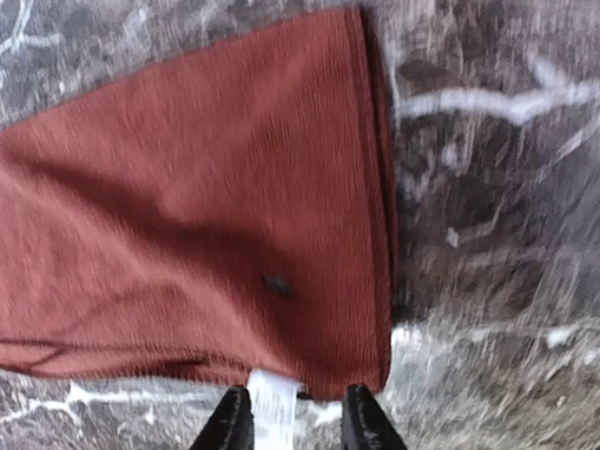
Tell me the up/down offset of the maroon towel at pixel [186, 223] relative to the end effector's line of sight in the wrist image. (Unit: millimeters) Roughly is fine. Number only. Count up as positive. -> 11
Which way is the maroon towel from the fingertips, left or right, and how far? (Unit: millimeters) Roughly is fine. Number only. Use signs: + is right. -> -43
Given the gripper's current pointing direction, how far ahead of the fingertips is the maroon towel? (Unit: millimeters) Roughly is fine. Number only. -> 74
